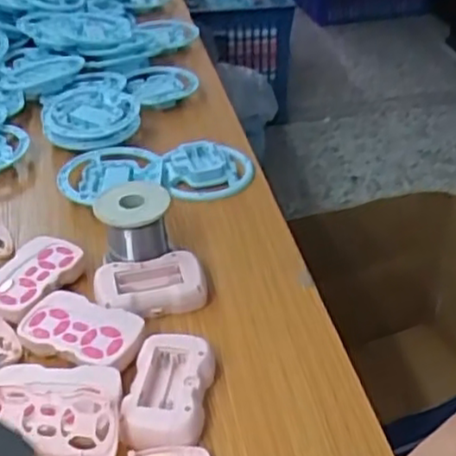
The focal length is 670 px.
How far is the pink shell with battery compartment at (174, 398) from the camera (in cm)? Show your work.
Edges: (166, 333), (166, 446)
True size ≈ 7.6 cm
Apparent size = 446 - 333 = 113 px
Depth = focal length · true size / apparent size = 670 · 7.6 / 113 = 45.1 cm
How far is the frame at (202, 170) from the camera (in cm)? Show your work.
Edges: (162, 170), (255, 170)
True size ≈ 9.6 cm
Apparent size = 255 - 162 = 93 px
Depth = focal length · true size / apparent size = 670 · 9.6 / 93 = 69.2 cm
